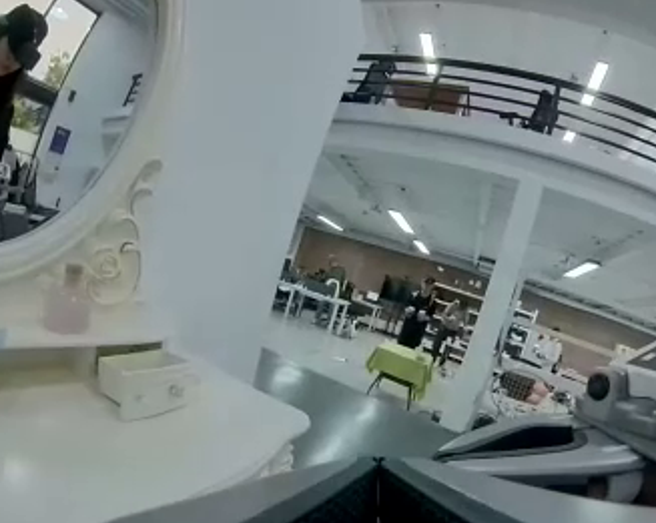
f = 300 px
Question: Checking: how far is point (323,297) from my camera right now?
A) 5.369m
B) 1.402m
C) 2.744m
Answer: A

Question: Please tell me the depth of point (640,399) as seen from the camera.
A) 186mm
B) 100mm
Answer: B

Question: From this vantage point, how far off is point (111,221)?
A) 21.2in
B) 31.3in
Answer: A

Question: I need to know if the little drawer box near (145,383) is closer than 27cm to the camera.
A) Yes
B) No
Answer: B

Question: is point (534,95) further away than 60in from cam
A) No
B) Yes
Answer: B

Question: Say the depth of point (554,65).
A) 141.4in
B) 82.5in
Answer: A

